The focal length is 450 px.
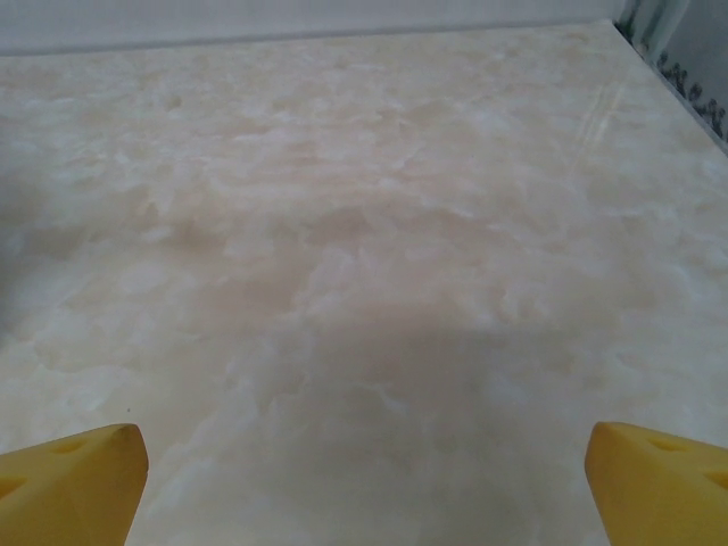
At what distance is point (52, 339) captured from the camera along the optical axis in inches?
8.45

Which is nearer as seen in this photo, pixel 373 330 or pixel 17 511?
pixel 17 511

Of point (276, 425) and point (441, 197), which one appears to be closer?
point (276, 425)

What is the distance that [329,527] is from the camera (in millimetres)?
167

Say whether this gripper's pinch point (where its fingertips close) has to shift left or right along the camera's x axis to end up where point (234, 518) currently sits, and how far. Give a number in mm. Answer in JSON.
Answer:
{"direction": "left", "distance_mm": 50}

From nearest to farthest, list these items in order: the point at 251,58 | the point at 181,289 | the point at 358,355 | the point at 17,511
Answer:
the point at 17,511
the point at 358,355
the point at 181,289
the point at 251,58

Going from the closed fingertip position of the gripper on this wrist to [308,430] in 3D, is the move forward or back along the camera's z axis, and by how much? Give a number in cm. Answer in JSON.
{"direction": "forward", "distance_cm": 9.5}

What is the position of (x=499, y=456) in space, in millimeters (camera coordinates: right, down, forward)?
(55, 73, 181)

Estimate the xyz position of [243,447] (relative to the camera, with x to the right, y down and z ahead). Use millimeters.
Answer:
(-50, 70, 184)

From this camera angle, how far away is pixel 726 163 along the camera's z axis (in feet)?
0.933

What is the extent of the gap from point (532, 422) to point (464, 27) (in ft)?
1.266

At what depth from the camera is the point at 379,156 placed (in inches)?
11.45

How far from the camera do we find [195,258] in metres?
0.243

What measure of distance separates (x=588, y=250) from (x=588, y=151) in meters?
0.087

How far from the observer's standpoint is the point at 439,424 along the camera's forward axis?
7.43 inches

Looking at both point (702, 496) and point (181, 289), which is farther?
point (181, 289)

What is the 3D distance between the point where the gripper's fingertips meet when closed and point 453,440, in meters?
0.103

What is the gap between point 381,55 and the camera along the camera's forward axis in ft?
1.198

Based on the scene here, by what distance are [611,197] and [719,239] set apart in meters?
0.060

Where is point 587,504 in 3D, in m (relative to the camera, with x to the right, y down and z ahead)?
(0.086, 0.087, 0.170)

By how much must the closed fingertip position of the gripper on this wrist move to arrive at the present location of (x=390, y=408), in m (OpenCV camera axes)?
(0.011, 0.021, 0.100)

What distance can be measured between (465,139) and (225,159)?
0.160 meters

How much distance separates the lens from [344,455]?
0.182m

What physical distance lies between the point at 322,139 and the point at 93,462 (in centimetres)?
25.9

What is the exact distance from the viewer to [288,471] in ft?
0.585

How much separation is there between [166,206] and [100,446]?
0.213 m

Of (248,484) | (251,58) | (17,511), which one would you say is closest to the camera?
(17,511)
